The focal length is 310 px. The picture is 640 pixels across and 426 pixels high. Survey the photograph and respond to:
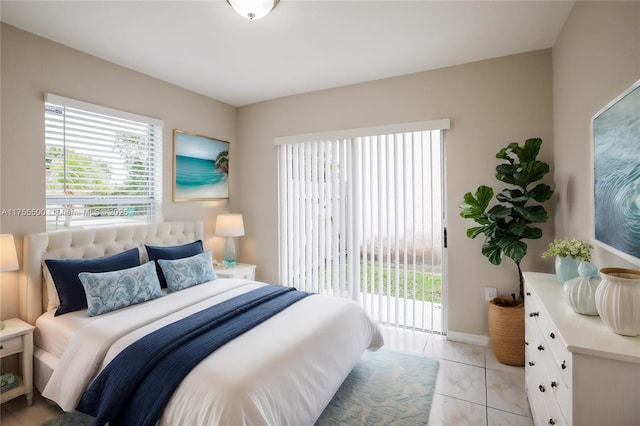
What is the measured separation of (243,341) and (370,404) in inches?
40.8

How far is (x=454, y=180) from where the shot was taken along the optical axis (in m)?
3.08

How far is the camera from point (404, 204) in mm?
3309

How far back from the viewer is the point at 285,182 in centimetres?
406

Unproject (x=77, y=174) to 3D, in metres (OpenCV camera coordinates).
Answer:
(-2.11, -0.34, 2.72)

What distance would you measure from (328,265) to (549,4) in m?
3.01

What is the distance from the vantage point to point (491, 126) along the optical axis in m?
2.94

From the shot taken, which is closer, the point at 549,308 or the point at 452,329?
the point at 549,308

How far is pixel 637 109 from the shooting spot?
4.03ft

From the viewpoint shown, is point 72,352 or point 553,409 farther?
point 72,352

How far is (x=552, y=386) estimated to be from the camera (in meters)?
1.43

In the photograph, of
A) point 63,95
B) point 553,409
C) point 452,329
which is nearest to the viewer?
point 553,409

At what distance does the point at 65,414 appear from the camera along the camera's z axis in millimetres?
2045

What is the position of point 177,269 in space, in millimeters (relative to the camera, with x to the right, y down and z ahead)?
(-1309, 519, 2863)

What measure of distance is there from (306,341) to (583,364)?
1.33 metres

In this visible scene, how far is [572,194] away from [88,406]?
3354 millimetres

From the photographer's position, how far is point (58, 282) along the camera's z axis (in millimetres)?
2297

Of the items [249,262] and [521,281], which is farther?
[249,262]

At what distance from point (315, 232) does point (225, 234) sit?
1112 millimetres

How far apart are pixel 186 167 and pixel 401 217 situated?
8.32ft

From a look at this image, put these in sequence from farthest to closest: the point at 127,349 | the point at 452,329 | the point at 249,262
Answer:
1. the point at 249,262
2. the point at 452,329
3. the point at 127,349

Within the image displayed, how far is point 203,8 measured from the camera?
2.15 metres

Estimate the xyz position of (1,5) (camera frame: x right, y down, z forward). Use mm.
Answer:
(-2140, -1394, 2094)
